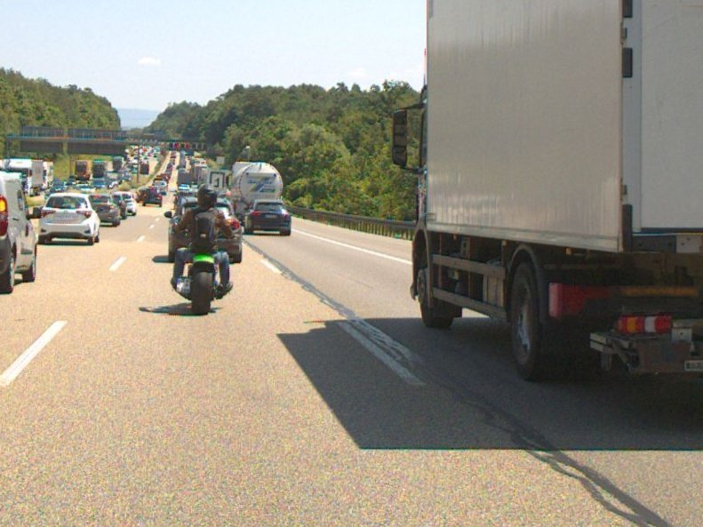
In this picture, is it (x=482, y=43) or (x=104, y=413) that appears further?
(x=482, y=43)

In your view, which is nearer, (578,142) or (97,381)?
(578,142)

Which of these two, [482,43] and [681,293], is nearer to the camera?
[681,293]

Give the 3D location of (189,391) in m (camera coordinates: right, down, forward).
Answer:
(-1.29, 0.97, 11.44)

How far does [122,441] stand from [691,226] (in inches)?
151

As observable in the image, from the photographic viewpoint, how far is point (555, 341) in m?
12.1

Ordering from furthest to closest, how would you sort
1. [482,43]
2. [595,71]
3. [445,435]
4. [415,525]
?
[482,43] > [595,71] > [445,435] > [415,525]

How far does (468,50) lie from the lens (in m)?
14.9

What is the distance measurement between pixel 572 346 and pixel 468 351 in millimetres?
3388

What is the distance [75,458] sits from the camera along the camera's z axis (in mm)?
8519

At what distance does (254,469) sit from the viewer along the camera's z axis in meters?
8.21

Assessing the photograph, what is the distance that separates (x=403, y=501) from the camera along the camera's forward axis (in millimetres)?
7497

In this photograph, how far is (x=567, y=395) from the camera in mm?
11785

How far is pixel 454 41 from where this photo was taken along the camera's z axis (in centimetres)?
1560

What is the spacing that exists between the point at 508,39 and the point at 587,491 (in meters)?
6.09

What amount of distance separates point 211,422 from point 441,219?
7137mm

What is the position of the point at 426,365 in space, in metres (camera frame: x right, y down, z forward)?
(0.70, 0.92, 13.74)

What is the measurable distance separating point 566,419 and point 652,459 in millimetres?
1599

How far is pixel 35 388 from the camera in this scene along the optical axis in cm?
1142

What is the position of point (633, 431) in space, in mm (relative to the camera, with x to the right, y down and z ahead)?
(1907, 1086, 10021)

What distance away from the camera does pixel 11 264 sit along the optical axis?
71.8 feet

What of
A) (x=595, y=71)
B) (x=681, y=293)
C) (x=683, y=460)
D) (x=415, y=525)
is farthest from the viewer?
(x=681, y=293)

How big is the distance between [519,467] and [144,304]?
1256 cm
